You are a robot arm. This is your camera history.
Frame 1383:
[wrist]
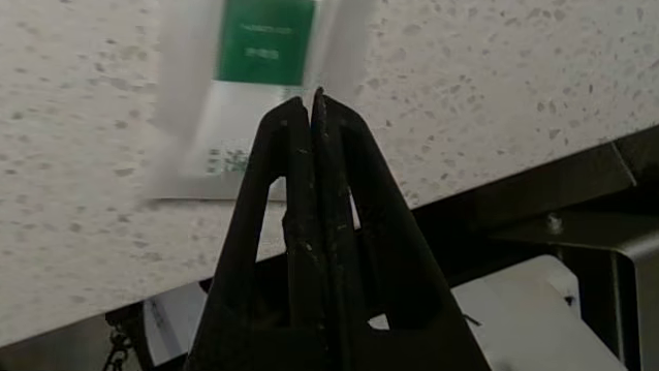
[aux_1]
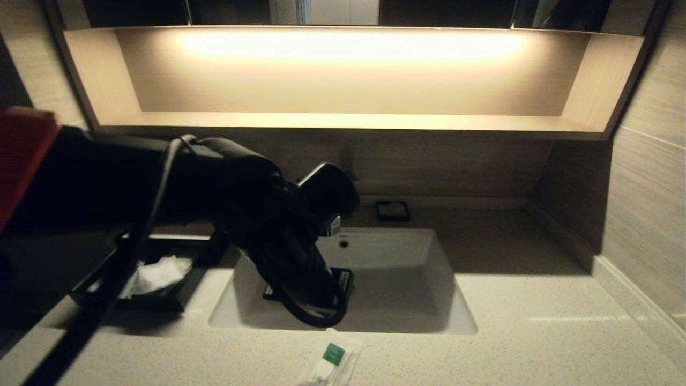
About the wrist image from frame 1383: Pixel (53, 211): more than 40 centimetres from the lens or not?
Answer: nope
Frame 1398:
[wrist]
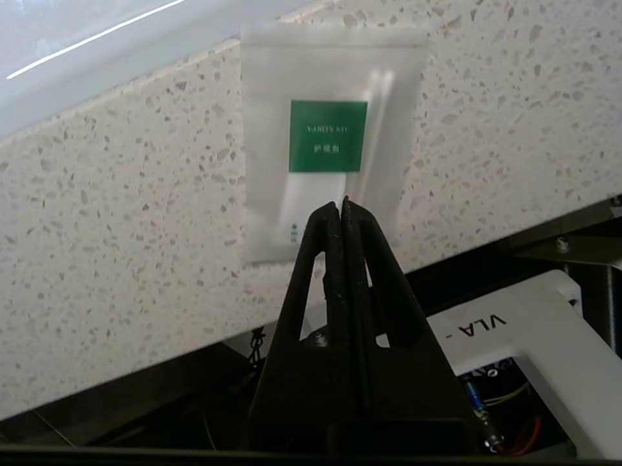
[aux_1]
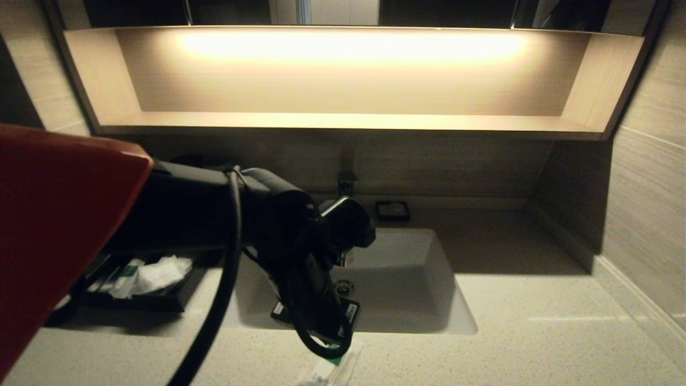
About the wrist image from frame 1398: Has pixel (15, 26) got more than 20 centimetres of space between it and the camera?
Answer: yep
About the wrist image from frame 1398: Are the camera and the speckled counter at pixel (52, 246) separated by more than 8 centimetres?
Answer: yep
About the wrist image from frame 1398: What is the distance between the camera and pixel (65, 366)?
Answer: 21.4 centimetres from the camera.
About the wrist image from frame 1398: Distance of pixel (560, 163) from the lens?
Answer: Pixel (560, 163) sits about 19.0 centimetres away.
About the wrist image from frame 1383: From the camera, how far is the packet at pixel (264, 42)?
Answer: Roughly 21.1 centimetres from the viewpoint.
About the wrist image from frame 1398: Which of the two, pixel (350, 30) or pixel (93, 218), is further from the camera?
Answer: I'd go with pixel (93, 218).
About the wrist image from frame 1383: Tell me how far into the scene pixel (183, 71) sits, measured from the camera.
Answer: I'd estimate 20.9 centimetres.
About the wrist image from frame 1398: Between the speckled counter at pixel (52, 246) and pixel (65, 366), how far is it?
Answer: That's roughly 7.3 centimetres.
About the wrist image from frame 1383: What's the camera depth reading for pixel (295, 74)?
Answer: 21.9 centimetres.
